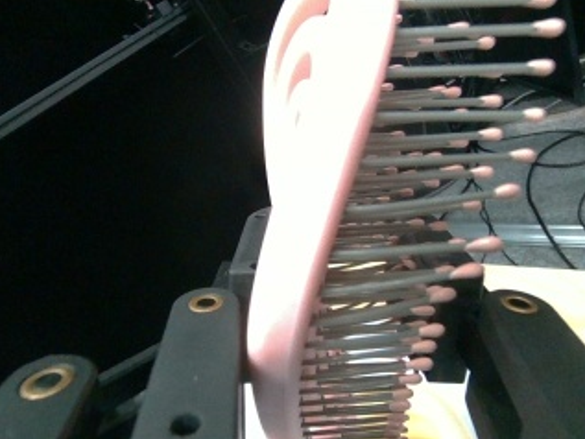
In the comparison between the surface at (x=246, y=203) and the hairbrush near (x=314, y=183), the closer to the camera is the hairbrush near (x=314, y=183).
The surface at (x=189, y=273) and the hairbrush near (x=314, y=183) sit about 124 centimeters from each other.
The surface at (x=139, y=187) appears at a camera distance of 113 centimeters.
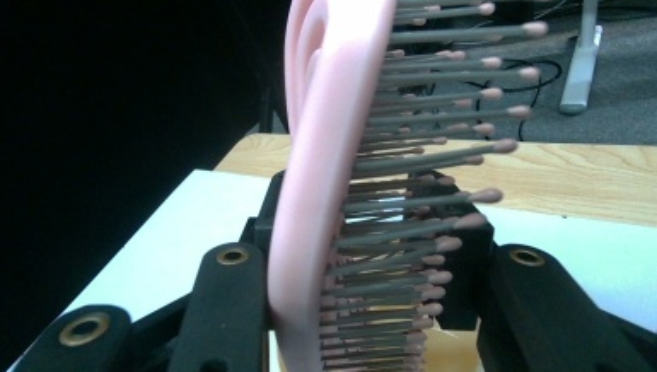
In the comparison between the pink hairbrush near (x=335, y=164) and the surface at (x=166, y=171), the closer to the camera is the pink hairbrush near (x=335, y=164).
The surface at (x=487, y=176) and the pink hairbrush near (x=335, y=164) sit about 29 centimeters from each other.
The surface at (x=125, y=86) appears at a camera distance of 100 centimeters.
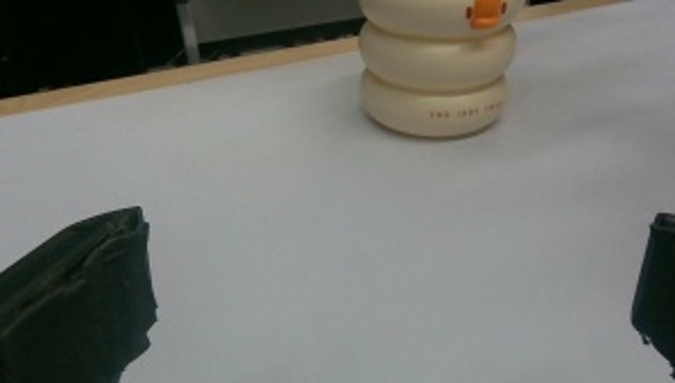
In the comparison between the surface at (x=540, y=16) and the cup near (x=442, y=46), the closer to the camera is the cup near (x=442, y=46).
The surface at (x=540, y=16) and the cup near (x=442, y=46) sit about 35 centimeters from each other.
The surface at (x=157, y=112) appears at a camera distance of 38 centimeters.
